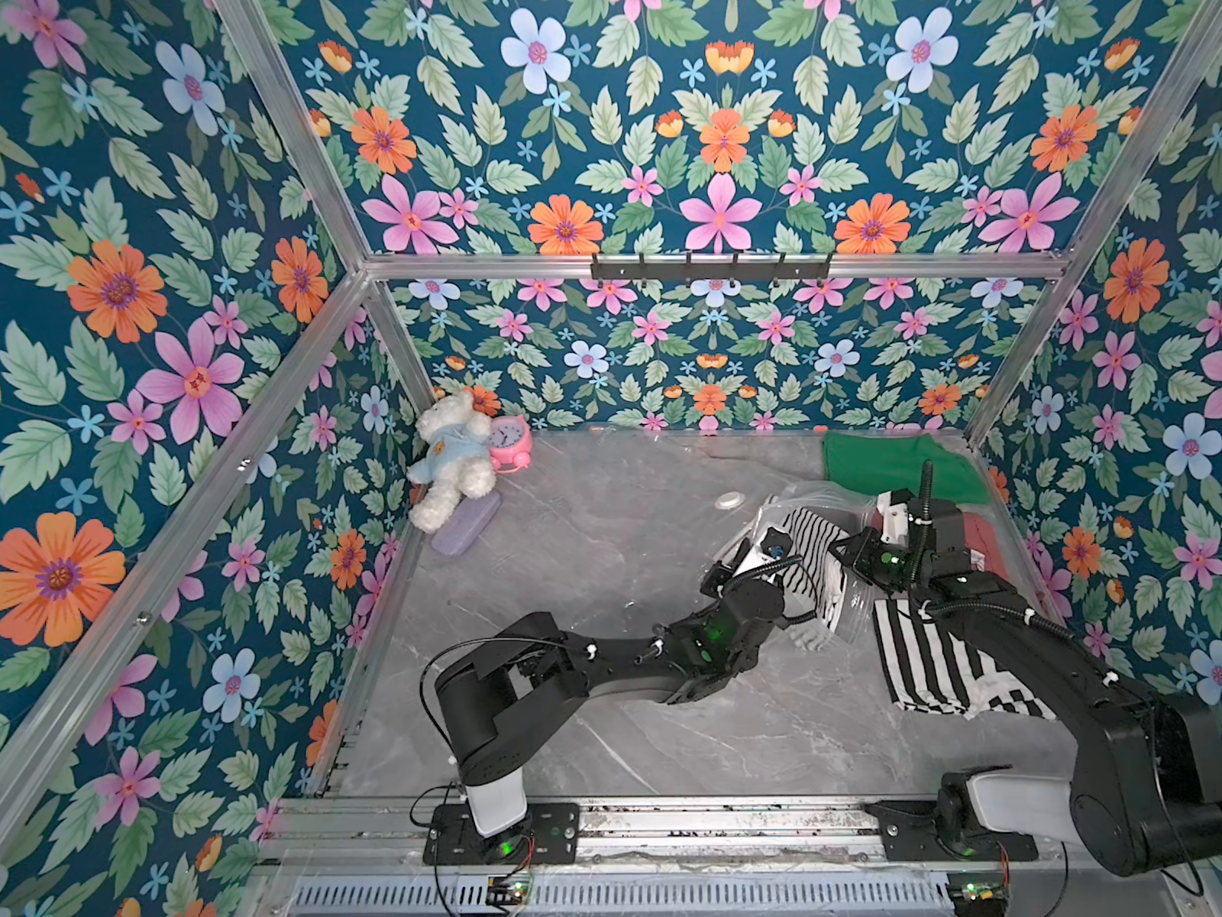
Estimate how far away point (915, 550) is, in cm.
70.5
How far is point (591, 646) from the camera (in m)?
0.51
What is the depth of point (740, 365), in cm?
113.0
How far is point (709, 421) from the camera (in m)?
1.25
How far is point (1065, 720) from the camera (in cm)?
49.3
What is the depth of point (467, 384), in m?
1.17
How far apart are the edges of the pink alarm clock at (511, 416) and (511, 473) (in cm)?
13.2
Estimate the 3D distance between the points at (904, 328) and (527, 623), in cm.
90.8
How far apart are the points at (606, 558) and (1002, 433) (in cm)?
86.7
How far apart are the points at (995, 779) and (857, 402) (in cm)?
77.4
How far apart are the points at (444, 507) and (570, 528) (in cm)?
23.5
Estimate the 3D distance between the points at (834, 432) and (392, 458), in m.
0.92
